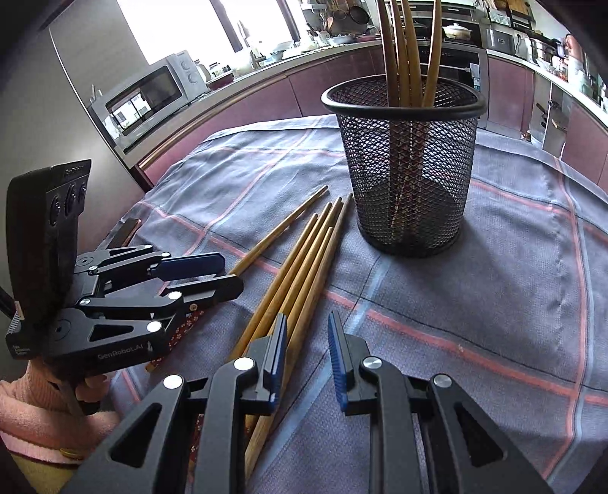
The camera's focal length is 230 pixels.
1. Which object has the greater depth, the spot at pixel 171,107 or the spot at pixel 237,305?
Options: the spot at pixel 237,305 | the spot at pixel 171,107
the spot at pixel 171,107
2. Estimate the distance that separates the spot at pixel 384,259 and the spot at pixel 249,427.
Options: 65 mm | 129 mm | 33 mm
129 mm
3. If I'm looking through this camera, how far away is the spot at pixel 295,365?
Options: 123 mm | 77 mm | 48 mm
123 mm
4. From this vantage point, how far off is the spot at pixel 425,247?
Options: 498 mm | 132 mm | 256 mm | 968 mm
132 mm
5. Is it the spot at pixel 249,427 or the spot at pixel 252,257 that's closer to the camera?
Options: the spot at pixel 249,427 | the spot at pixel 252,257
the spot at pixel 249,427
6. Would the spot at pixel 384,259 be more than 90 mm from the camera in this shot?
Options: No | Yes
Yes
